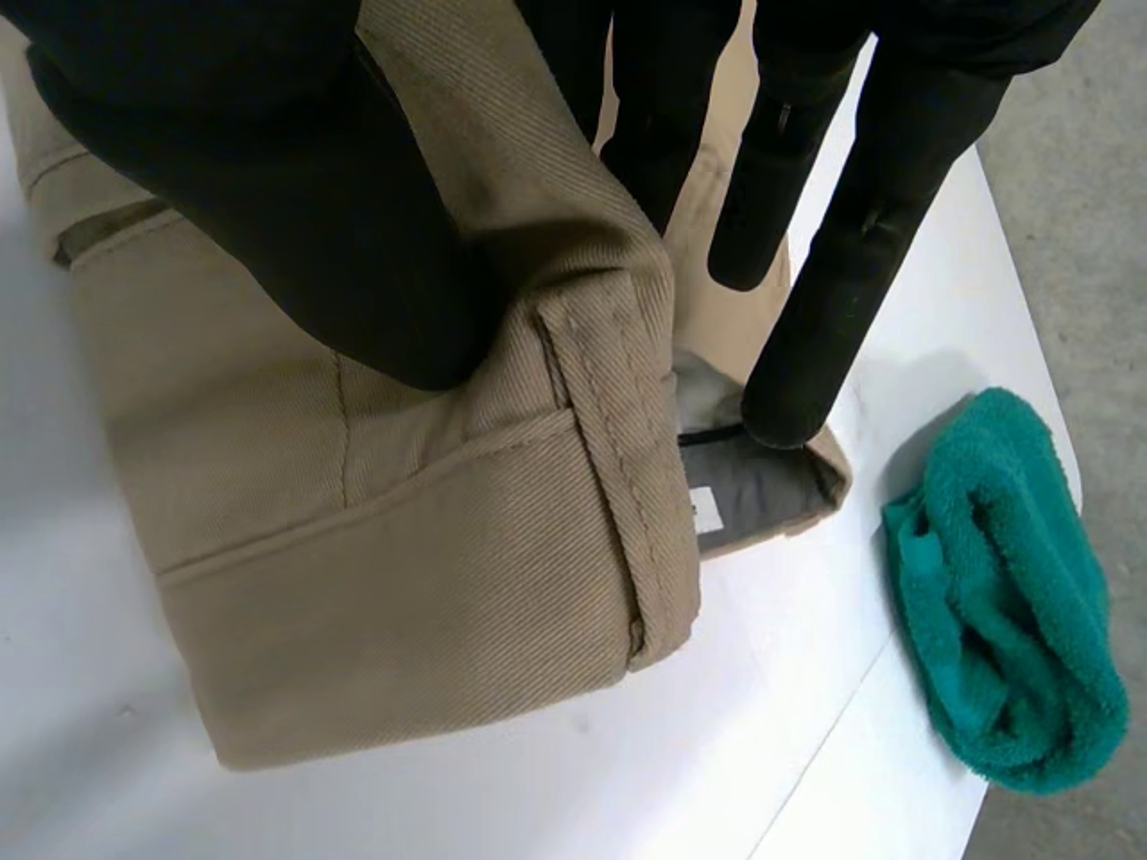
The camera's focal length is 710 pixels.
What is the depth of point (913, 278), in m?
0.46
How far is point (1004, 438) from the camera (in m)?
0.39
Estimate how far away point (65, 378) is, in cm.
14.7
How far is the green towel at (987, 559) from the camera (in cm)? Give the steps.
Physical size ≈ 17.7 cm
Edges: (944, 428), (1064, 788)
Apparent size = √((1064 - 944)² + (788 - 428)²) = 379 px
Depth = focal length · physical size / apparent size = 710 · 17.7 / 379 = 33.2 cm
